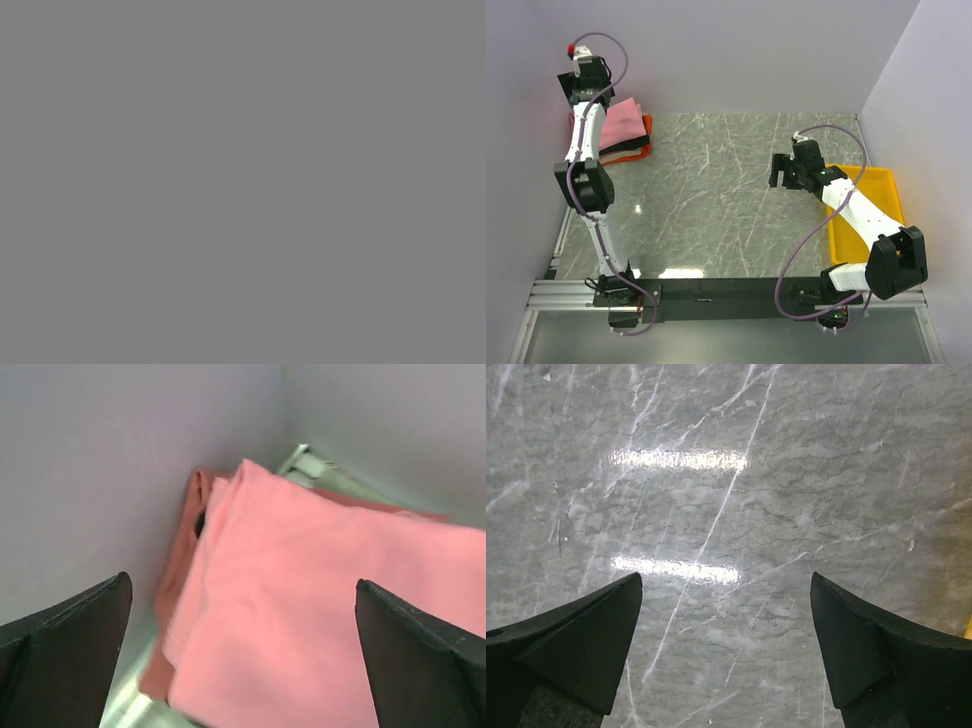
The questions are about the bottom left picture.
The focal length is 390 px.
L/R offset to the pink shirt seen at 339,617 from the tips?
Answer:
Estimate: 2.6 inches to the right.
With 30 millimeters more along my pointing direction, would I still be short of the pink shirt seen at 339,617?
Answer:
yes
